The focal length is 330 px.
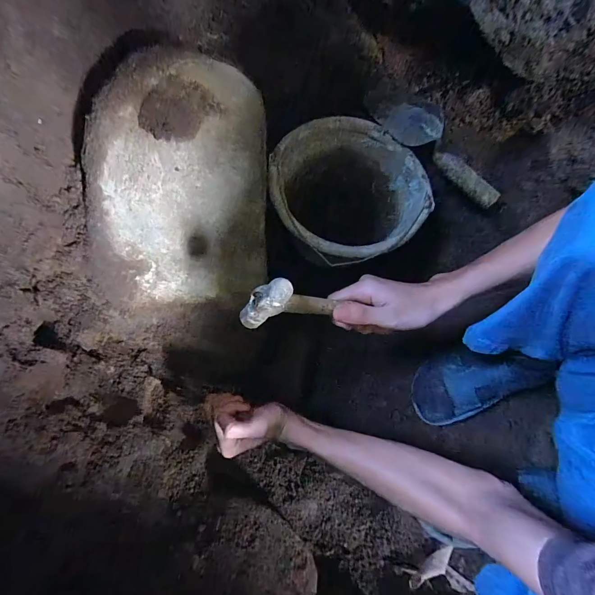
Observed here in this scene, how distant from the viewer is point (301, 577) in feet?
1.33

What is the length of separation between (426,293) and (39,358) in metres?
0.42

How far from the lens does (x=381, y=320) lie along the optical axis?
350mm

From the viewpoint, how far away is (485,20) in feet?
1.28

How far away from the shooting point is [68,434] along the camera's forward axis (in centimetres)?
35.2

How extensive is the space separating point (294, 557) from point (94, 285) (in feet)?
1.43

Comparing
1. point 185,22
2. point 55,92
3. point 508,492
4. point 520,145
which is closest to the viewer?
point 508,492

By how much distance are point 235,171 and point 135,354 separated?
30.7 centimetres

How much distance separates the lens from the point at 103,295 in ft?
1.50

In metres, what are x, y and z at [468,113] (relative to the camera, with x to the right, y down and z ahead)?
(0.275, -0.296, 0.538)

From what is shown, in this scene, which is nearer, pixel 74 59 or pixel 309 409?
pixel 74 59

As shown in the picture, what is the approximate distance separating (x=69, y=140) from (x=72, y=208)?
8.2 centimetres

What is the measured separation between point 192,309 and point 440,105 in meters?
0.52

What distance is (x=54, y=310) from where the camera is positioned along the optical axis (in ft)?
1.41

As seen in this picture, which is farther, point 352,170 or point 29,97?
point 352,170

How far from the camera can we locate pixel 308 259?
0.59 metres

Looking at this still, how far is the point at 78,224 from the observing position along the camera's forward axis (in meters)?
0.43

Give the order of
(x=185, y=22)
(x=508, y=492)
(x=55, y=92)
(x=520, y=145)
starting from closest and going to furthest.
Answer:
1. (x=508, y=492)
2. (x=55, y=92)
3. (x=185, y=22)
4. (x=520, y=145)

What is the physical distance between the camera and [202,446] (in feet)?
1.53

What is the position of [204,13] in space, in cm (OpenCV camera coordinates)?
(-13.0, -39.7, 46.7)

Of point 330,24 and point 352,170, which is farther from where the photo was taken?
point 352,170

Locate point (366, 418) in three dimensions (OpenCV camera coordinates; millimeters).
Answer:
(121, 213, 586)

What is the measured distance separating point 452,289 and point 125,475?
1.421ft
